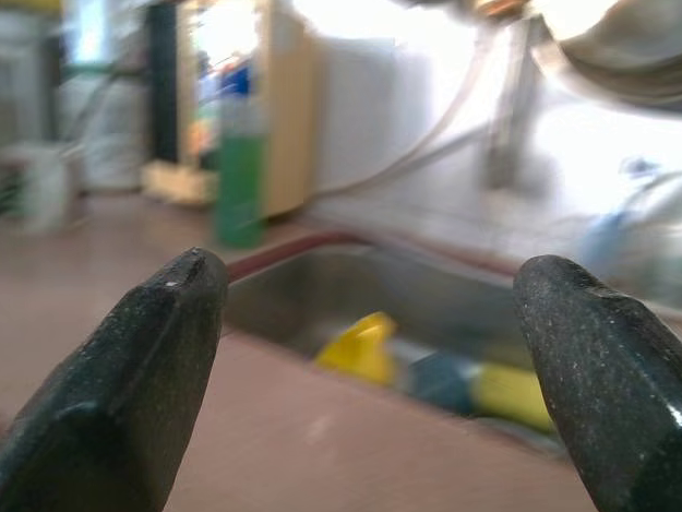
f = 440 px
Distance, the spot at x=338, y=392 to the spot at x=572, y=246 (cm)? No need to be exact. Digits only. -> 39
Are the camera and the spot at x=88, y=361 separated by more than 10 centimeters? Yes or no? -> no
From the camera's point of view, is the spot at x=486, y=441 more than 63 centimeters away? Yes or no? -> no
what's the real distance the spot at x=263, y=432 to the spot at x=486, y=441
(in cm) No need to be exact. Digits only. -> 13
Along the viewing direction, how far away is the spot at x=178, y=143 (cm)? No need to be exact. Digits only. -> 61
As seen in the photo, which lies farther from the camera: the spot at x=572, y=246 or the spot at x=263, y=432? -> spot at x=572, y=246
